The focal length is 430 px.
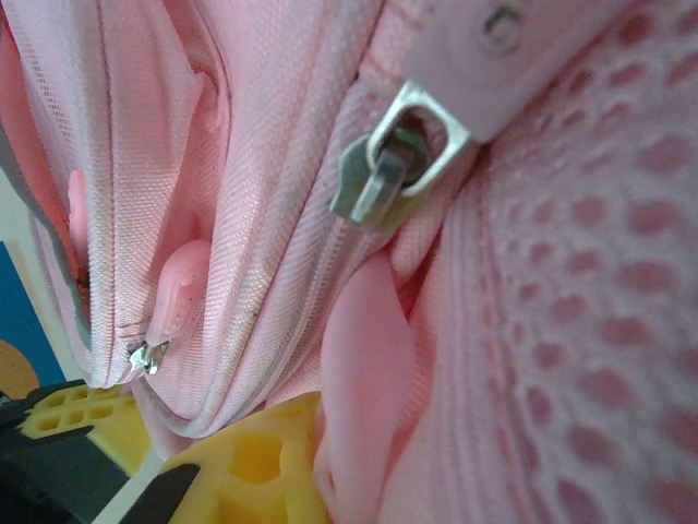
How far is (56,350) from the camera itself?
25.92 inches

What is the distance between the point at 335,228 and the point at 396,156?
21 millimetres

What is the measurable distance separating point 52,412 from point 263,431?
0.205 m

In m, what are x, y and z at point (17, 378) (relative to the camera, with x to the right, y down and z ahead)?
(-0.489, 0.173, 0.630)

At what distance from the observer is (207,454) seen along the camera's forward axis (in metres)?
0.066

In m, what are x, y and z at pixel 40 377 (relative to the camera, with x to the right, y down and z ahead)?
(-0.466, 0.175, 0.646)

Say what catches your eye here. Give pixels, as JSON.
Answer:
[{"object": "metal zip slider", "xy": [387, 164]}]

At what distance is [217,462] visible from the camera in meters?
0.064

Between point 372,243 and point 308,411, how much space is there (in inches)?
1.35

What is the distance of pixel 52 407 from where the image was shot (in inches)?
8.75

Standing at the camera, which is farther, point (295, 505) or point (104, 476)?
point (104, 476)

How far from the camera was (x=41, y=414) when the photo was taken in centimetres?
21.7

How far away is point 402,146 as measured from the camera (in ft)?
0.213

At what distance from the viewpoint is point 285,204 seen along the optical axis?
84 millimetres

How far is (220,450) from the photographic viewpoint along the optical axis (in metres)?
0.067

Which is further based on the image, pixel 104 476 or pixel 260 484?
pixel 104 476

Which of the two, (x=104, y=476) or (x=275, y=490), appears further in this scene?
(x=104, y=476)

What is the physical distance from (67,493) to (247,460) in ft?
0.677
